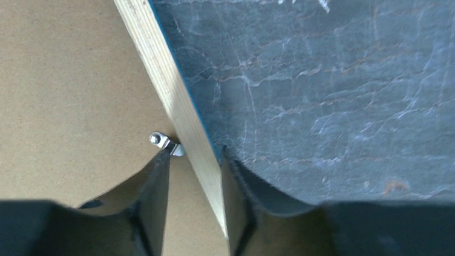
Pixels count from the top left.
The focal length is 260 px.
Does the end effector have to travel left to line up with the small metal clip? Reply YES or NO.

YES

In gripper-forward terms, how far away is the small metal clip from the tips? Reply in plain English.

It's 0.4 inches.

